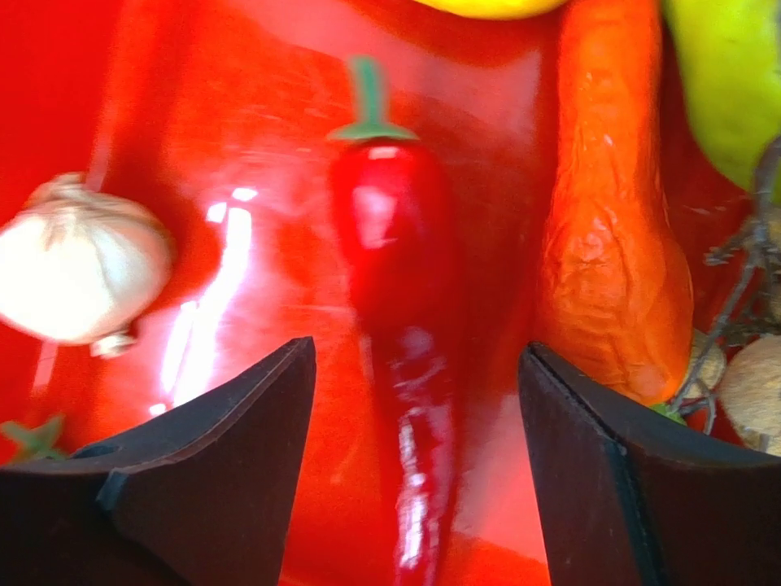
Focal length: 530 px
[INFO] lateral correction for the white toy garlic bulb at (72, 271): left
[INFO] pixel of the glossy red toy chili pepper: (396, 245)
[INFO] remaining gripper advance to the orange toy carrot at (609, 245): 1.0 cm
